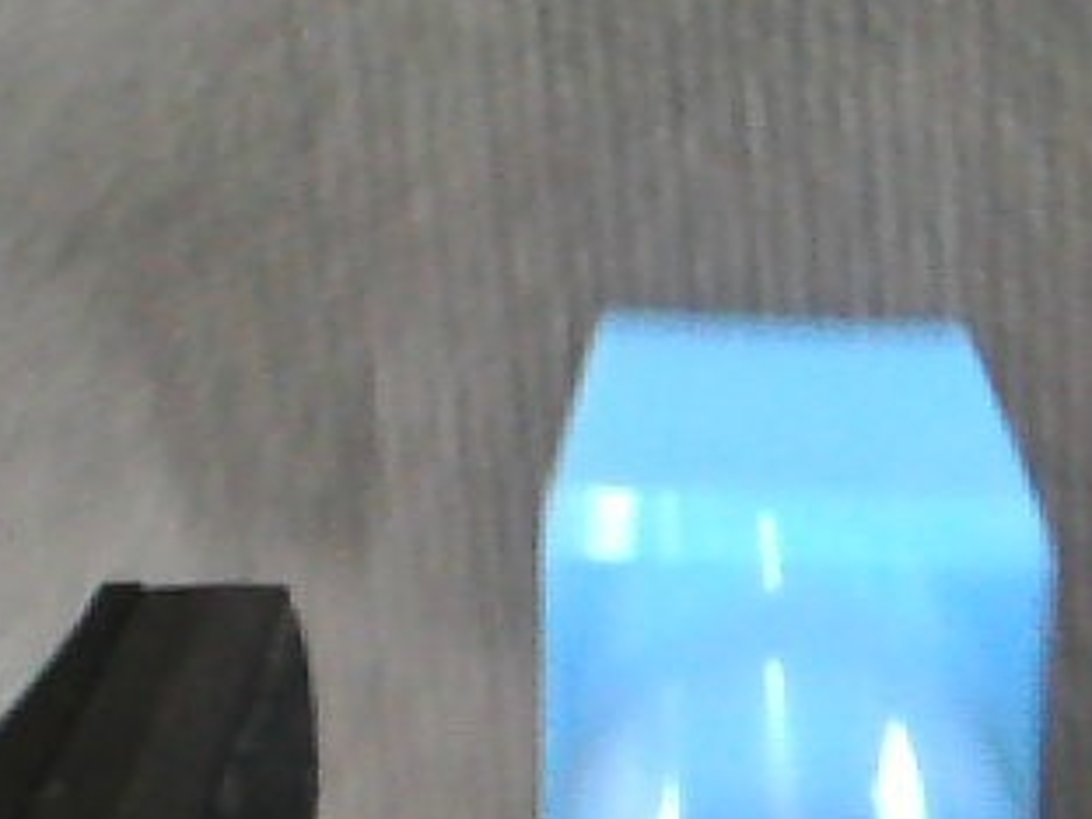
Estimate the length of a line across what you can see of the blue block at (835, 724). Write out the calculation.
True size ≈ 2.9 cm
Endpoints: (547, 724), (1041, 724)
Size in pixels = 1041 − 547 = 494 px
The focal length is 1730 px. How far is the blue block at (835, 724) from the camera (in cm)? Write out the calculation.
Distance from the camera = focal length × true size ÷ size in pixels = 1730 × 2.9 ÷ 494 = 10.2 cm
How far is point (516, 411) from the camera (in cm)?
13.6
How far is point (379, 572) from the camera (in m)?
0.140
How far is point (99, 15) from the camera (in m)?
0.128
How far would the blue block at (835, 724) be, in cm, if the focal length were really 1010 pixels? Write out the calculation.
Distance from the camera = focal length × true size ÷ size in pixels = 1010 × 2.9 ÷ 494 = 5.9 cm
